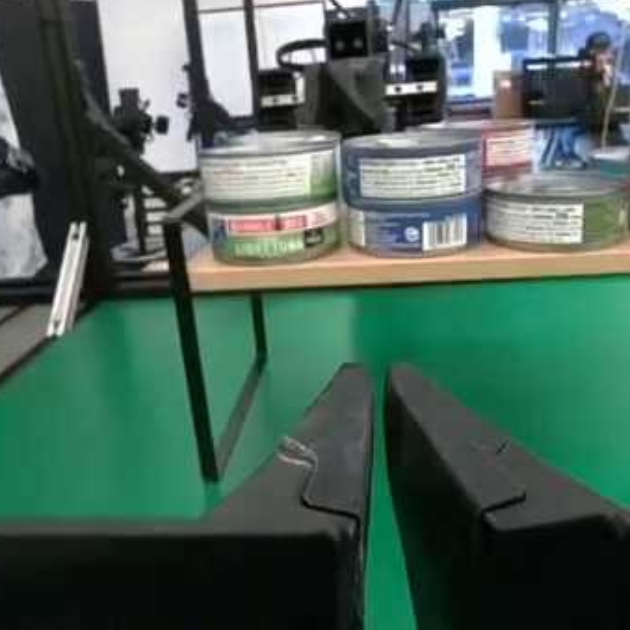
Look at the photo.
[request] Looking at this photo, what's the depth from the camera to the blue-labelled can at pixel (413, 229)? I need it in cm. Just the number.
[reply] 34.6
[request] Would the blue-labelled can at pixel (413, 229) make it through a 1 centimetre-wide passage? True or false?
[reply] False
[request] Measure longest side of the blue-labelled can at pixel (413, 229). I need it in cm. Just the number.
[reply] 8.0
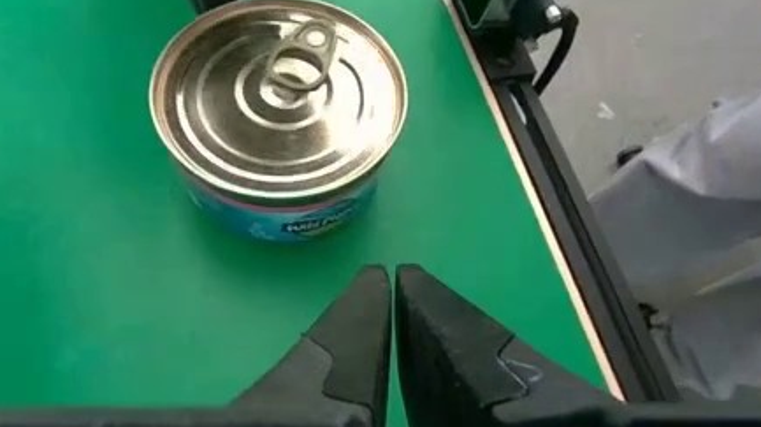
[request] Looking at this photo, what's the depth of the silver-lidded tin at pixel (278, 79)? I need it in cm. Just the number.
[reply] 18.5
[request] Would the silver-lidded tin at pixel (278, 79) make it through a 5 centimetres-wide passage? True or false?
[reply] False
